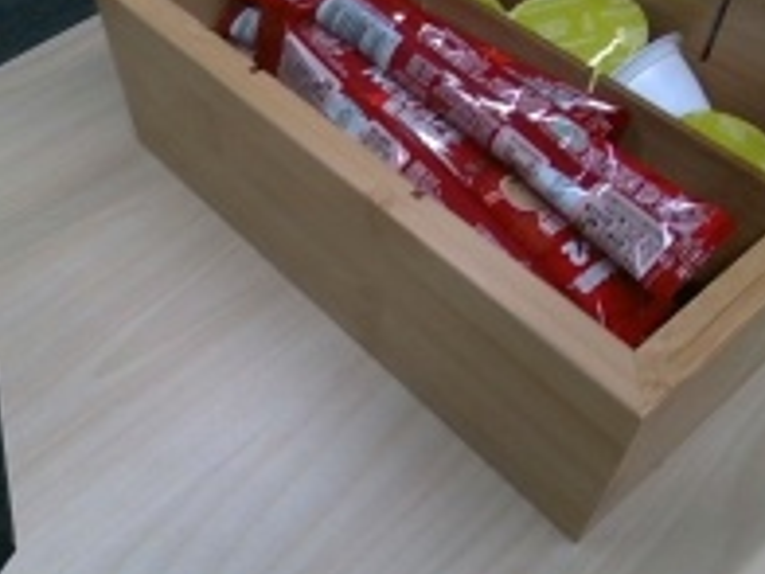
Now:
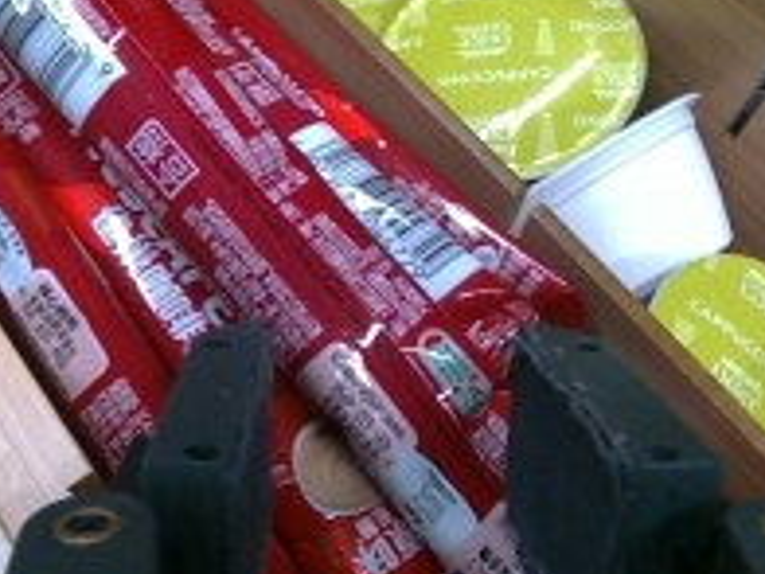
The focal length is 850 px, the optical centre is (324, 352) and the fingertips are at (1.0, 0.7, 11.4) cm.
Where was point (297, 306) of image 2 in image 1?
[486, 116]
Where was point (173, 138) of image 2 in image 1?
[425, 60]
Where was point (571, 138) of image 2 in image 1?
[611, 69]
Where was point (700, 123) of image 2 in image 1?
[685, 57]
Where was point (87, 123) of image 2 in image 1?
[387, 64]
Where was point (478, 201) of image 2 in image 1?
[569, 80]
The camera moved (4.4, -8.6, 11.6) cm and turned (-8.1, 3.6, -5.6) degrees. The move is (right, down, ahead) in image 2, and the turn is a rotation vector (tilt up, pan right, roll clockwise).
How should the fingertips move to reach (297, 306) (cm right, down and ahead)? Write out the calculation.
Match in image 1: (486, 116)
Lens distortion: small
Without the rotation = (486, 116) rotated by (8.1, -3.6, 5.6) degrees = (467, -1)
Disparity in y = -1 - 306 = -307 px
Pixels from centre = -1 - 352 = -353 px
Depth = (focal length · move down - pixels from centre · move ahead) / disparity = (850 · (-8.6) - (-353) · 11.6) / (-307) = (-7310 - (-4094.8)) / (-307) = -3215.2 / (-307) = 10.5 cm
Right of the camera = (x - centre x) · depth / focal length = (297 - 324) · 10.5 / 850 = -0.3 cm
Down from the camera = (y - centre y) · depth / focal length = (306 - 352) · 10.5 / 850 = -0.6 cm
From the fingertips = (right, down, depth) - fingertips = (-0.3, -0.6, 10.5) - (1.0, 0.7, 11.4) = (-1.3, -1.3, -0.9) cm
Would closing now pinch that exact spot? maybe
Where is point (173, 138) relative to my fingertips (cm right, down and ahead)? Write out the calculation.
Match in image 1: (425, 60)
Lens distortion: small
Without the rotation = (425, 60) rotated by (8.1, -3.6, 5.6) degrees = (411, -70)
Disparity in x = 411 - 173 = 238 px
Pixels from centre = 411 - 324 = 87 px
Depth = (focal length · move right - pixels from centre · move ahead) / disparity = (850 · 4.4 - 87 · 11.6) / 238 = (3740 - 1009.2) / 238 = 2730.8 / 238 = 11.5 cm
Right of the camera = (x - centre x) · depth / focal length = (173 - 324) · 11.5 / 850 = -2.0 cm
Down from the camera = (y - centre y) · depth / focal length = (138 - 352) · 11.5 / 850 = -2.9 cm
From the fingertips = (right, down, depth) - fingertips = (-2.0, -2.9, 11.5) - (1.0, 0.7, 11.4) = (-3.0, -3.6, 0.1) cm
Would closing now pinch that exact spot? no
